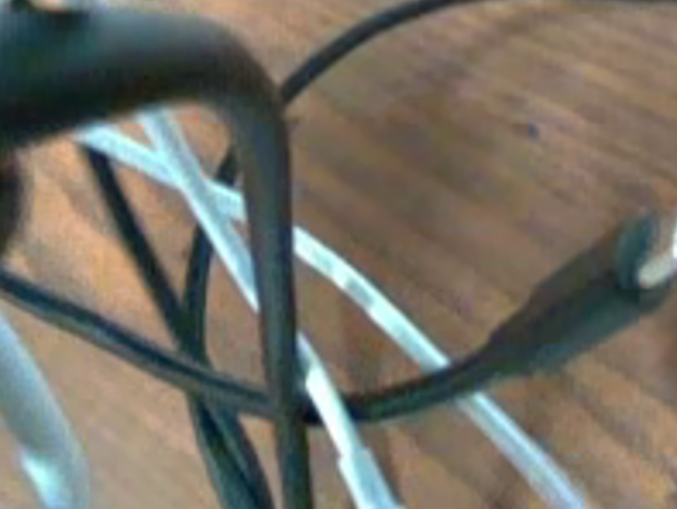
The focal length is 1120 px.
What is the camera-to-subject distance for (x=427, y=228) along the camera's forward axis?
0.247 metres

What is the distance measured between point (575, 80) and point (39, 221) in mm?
141

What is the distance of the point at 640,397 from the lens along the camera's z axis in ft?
0.709

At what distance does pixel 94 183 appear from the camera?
289mm

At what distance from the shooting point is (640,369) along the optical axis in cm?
21.8

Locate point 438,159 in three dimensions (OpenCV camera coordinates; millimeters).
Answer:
(22, -22, 253)

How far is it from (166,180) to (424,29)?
74 mm

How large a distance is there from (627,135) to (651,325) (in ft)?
0.141

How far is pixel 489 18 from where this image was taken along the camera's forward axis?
26.4cm

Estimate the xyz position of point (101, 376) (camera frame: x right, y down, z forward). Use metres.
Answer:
(-0.056, 0.028, 0.264)

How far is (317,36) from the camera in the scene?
0.922 ft

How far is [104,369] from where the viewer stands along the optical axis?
10.40 inches

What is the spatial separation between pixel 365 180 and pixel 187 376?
6.0cm

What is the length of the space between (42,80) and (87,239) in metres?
0.222

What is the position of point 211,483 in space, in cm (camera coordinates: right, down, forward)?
(-2.7, 4.9, 24.1)

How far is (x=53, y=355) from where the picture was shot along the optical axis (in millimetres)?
271

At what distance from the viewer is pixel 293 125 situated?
27.2 cm
